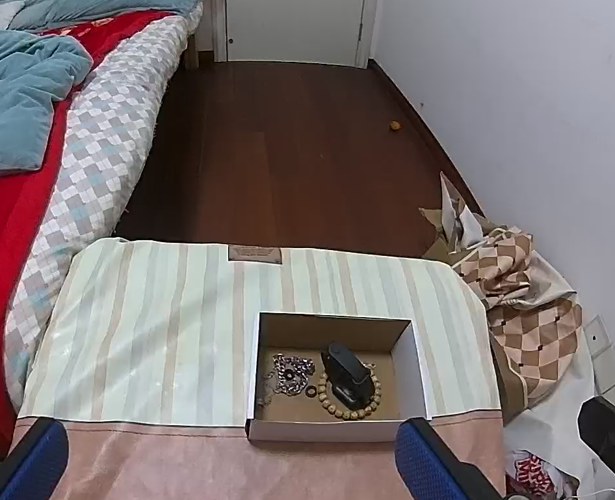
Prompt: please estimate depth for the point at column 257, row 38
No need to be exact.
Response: around 2.2 meters

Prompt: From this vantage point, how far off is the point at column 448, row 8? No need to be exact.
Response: around 1.4 meters

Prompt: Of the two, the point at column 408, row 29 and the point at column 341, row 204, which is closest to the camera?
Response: the point at column 341, row 204

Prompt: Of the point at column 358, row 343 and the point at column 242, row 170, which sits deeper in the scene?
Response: the point at column 242, row 170

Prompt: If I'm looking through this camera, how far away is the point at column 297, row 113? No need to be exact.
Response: around 1.8 meters

